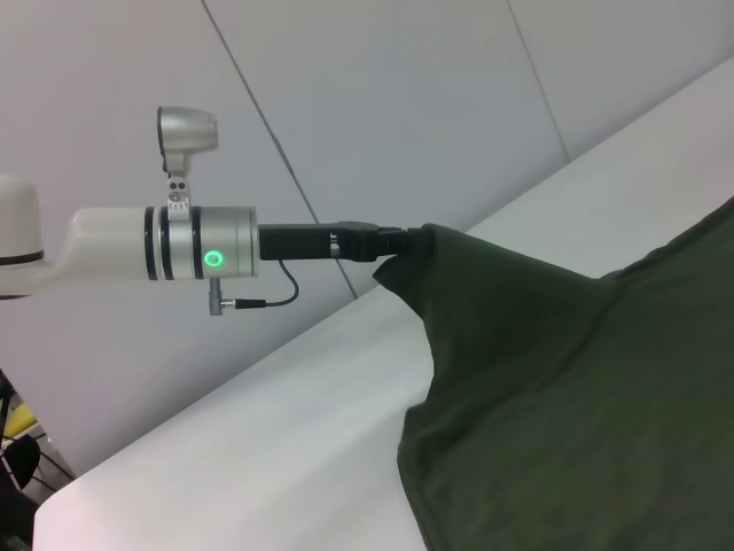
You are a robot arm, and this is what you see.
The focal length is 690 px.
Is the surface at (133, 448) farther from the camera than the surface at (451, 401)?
yes

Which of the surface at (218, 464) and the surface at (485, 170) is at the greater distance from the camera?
the surface at (485, 170)

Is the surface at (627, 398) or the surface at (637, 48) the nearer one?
the surface at (627, 398)

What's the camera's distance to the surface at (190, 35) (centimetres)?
78 centimeters

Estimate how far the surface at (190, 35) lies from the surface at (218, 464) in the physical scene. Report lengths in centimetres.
47 centimeters

